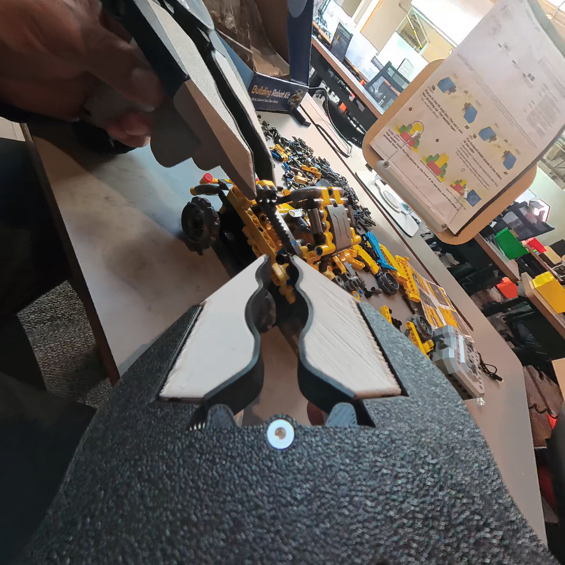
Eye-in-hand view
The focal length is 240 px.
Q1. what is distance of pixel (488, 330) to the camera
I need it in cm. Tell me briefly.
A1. Looks like 56.4 cm.

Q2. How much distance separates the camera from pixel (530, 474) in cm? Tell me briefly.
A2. 31.9 cm, roughly.

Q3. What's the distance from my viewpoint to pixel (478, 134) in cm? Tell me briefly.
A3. Pixel (478, 134) sits about 49.8 cm away.

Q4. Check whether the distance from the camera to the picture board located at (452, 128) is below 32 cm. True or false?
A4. false

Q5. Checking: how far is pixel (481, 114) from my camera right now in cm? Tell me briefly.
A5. 49.1 cm, roughly.

